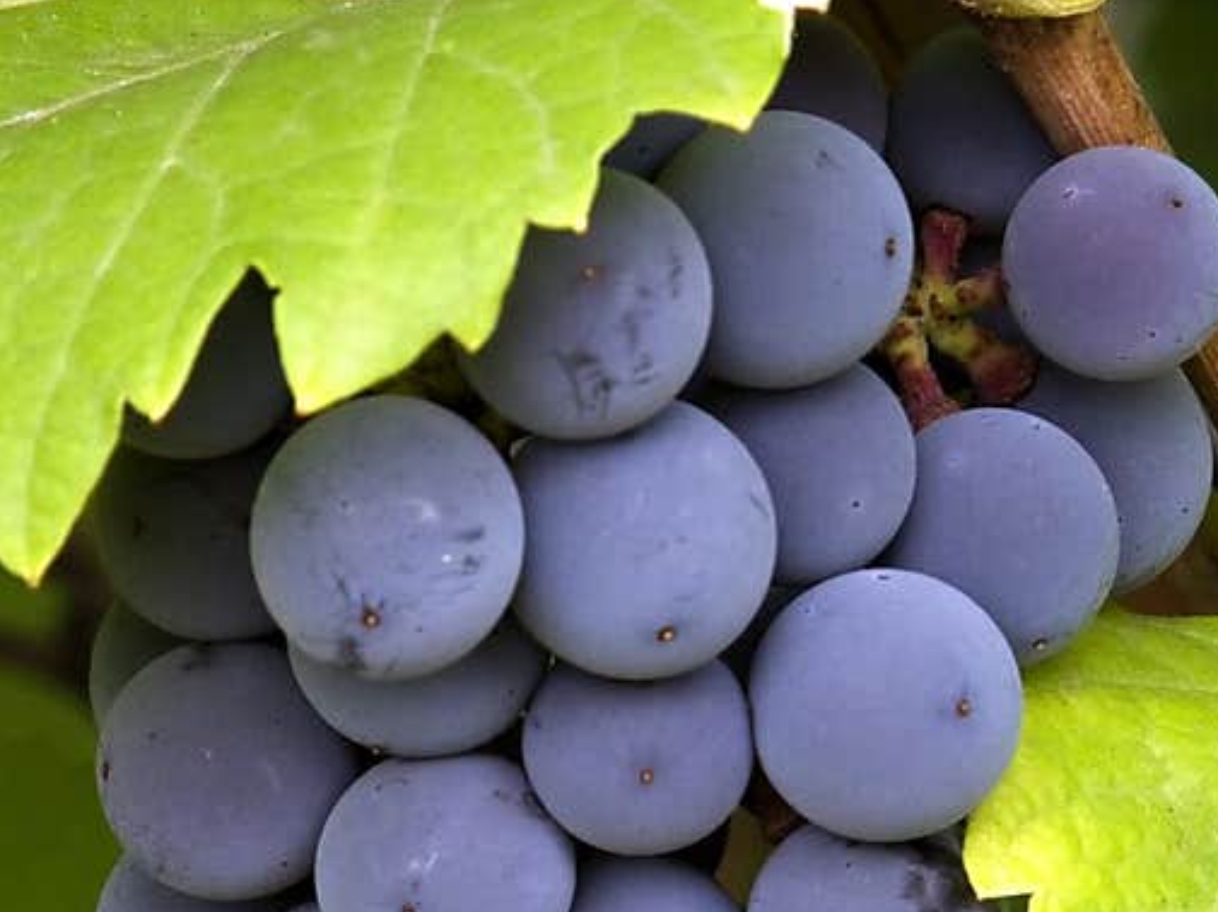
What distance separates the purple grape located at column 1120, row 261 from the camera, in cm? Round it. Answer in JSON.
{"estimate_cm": 30}

